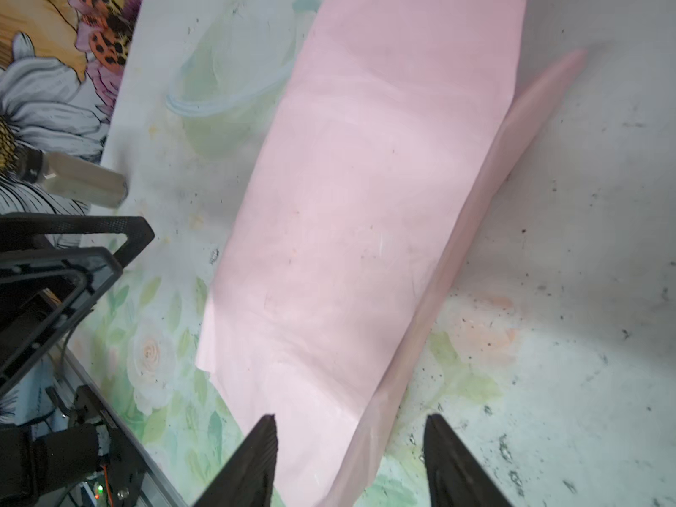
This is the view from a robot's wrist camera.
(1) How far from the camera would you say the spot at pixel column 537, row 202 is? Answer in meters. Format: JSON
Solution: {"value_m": 0.176}
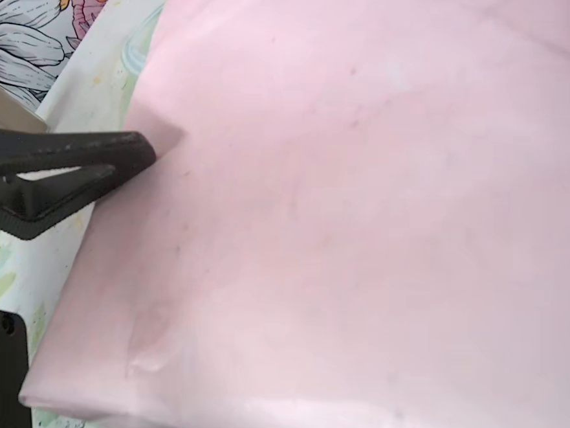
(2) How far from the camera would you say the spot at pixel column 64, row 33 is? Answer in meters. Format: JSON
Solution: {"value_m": 0.581}
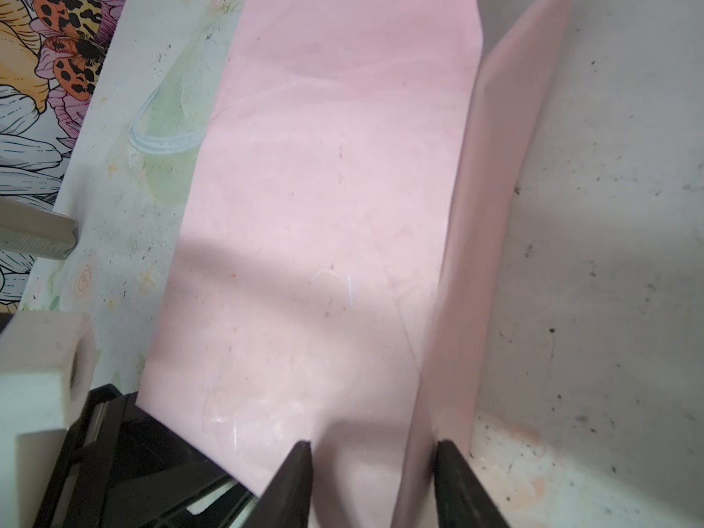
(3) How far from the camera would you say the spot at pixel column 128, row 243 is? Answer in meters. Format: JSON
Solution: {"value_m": 0.357}
